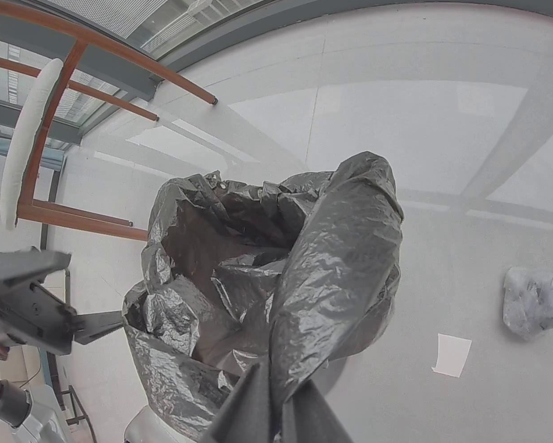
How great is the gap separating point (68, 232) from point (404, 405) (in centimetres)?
216.4

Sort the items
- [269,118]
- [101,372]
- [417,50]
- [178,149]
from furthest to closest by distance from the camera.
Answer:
[101,372]
[178,149]
[269,118]
[417,50]

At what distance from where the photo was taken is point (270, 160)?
1.592 ft

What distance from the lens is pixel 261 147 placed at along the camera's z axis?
50.2cm

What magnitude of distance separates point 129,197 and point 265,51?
73.3 cm

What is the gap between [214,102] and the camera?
24.25 inches

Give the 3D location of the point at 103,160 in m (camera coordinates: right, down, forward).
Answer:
(-0.986, -0.368, 1.109)

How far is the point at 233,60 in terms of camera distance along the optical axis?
60.6 cm

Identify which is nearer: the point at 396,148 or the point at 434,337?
the point at 434,337

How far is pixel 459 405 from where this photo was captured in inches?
9.17

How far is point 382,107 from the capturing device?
37.1 centimetres

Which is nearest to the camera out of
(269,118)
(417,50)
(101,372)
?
(417,50)

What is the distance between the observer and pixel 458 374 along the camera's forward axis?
0.249 m

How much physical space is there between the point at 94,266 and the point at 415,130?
1.416m

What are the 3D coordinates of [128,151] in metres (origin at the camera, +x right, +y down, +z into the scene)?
(-0.663, -0.324, 0.910)

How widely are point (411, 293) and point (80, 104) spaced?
6.822 feet

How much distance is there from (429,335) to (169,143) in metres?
0.857

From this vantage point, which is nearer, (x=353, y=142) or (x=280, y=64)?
(x=353, y=142)

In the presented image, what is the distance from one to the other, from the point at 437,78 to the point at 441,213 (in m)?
0.245

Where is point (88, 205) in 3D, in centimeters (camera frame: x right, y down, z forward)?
(-117.0, -11.8, 118.1)

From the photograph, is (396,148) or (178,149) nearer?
(396,148)

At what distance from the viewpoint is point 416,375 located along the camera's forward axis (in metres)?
0.284

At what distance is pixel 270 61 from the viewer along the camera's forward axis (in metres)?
0.528
